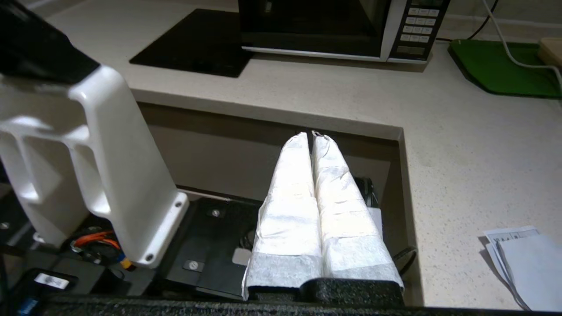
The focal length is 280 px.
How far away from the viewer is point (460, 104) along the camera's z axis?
659mm

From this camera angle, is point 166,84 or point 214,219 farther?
point 166,84

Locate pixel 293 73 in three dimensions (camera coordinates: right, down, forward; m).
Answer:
(0.027, -0.226, 0.740)

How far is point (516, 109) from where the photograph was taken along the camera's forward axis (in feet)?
2.137

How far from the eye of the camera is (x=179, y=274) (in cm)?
40.4

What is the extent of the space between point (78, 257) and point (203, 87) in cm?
43.8

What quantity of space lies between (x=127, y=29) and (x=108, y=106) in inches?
31.08

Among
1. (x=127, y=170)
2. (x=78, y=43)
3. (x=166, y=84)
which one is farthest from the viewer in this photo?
(x=78, y=43)

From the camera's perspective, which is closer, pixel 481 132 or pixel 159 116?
pixel 481 132

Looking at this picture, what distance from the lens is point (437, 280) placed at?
372mm

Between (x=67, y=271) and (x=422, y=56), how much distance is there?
841 millimetres

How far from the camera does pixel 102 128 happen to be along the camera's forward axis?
0.308 m

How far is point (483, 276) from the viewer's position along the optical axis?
375mm

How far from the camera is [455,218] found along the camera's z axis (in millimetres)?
439

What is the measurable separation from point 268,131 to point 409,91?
1.184 ft

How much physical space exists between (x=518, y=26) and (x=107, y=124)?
1216 mm

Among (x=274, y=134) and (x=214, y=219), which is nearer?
(x=214, y=219)

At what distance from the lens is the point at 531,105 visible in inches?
26.01

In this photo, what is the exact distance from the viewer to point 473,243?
409 millimetres

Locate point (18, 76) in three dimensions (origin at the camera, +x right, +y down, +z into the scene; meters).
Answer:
(-0.264, -0.083, 0.279)

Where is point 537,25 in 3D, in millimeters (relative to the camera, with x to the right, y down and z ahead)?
(835, -439, 917)

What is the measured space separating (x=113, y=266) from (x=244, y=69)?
54.4 centimetres

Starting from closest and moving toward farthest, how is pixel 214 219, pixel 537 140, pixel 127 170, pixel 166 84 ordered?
1. pixel 127 170
2. pixel 214 219
3. pixel 537 140
4. pixel 166 84
